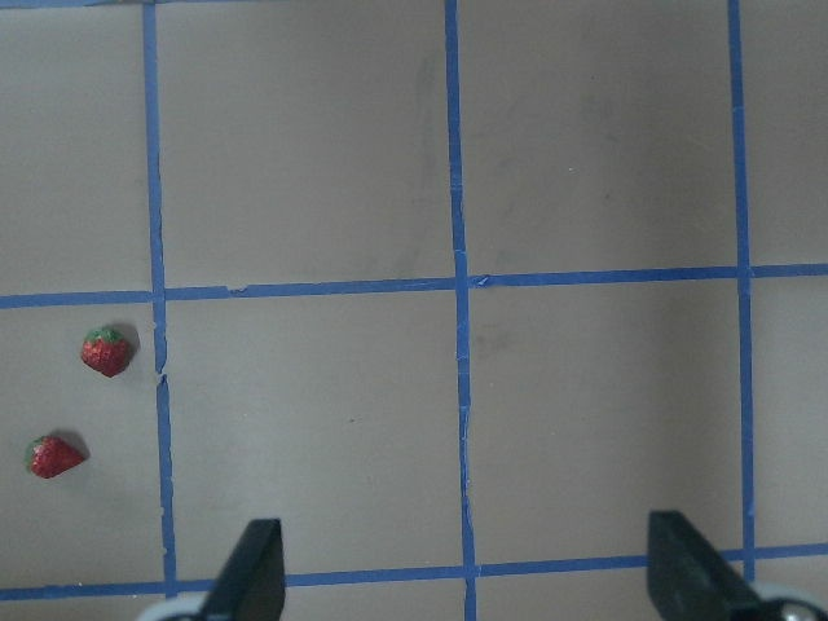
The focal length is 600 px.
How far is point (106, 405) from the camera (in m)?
0.480
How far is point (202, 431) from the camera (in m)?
0.484
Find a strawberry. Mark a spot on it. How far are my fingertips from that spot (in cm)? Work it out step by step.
Where the fingertips would meet: pixel (461, 528), depth: about 16.0 cm
Strawberry: pixel (105, 352), depth: about 45.2 cm
Forward = object depth - fingertip depth = 45.2 - 16.0 = 29.2 cm
Right of the fingertips: about -24.6 cm
Down from the fingertips: about -2.7 cm
Straight-line distance = sqrt(forward^2 + right^2 + down^2) = sqrt(29.2^2 + (-24.6)^2 + (-2.7)^2) = 38.3 cm
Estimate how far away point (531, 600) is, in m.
0.499
